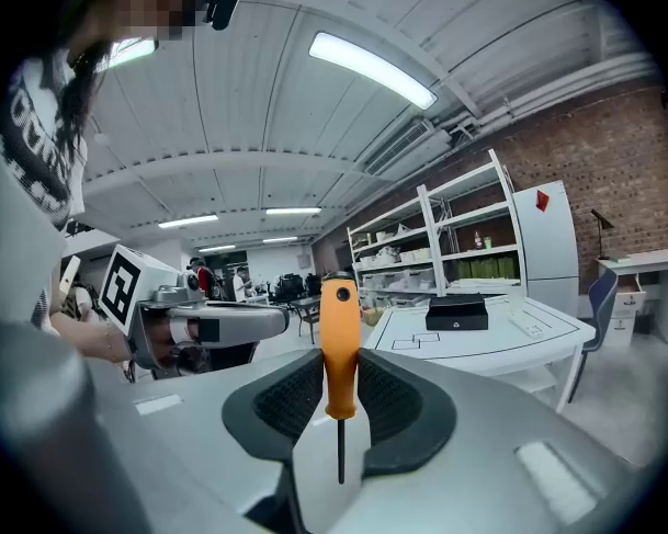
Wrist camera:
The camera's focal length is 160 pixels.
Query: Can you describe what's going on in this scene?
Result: A gripper with dark, textured fingers is holding an orange-handled tool with its shaft pointing down. To the left, a person is beside another device that carries a black-and-white square marker. Behind them are a white table with a black box on it, tall white shelves and a brick wall.
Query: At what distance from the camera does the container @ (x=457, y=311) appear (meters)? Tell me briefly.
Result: The range from the camera to the container @ (x=457, y=311) is 0.64 metres.
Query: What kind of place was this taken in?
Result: It looks like a large indoor workshop or lab with a white ceiling, a brick wall and open shelving.
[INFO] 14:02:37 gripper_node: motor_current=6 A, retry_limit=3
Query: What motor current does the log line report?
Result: The log line reports a motor current of 6 A.
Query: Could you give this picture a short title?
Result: Gripper Holding a Screwdriver
